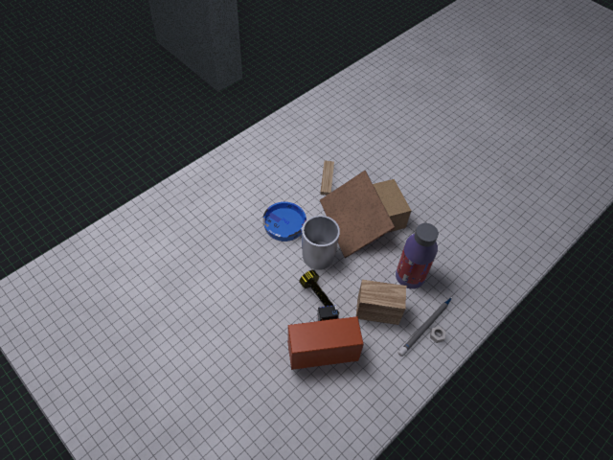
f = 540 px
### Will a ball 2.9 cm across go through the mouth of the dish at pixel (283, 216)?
Yes.

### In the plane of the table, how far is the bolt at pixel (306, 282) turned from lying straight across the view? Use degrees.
About 56°.

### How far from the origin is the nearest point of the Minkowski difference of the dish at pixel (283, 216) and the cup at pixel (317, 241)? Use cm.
About 1.9 cm.

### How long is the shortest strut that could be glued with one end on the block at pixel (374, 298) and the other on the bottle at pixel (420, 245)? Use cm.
About 2.7 cm.

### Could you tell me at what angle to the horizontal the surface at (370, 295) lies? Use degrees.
About 0°.

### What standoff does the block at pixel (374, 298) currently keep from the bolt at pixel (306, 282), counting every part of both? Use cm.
About 2.4 cm.

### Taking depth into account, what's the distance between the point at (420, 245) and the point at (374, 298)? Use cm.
About 9.5 cm.

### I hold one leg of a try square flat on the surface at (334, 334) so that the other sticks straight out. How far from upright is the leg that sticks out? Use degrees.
About 0°.

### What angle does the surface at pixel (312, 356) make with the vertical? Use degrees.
About 0°.

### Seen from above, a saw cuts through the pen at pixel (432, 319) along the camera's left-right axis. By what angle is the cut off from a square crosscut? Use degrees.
About 41°.

